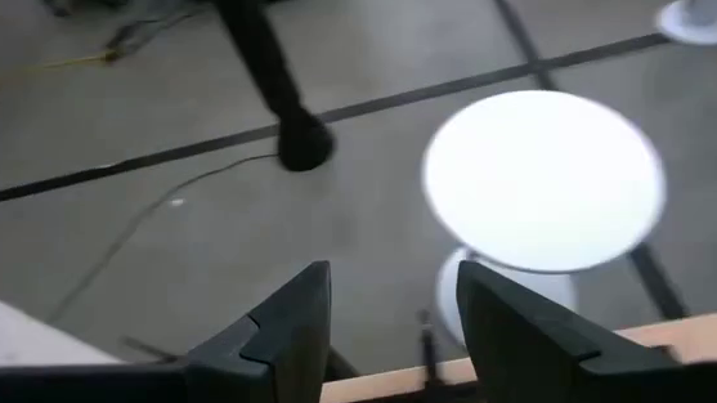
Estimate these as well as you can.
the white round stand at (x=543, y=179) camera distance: 0.55m
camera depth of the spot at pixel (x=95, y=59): 2.21m
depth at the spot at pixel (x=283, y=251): 1.45m
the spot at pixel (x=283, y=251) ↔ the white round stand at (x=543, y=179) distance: 1.05m
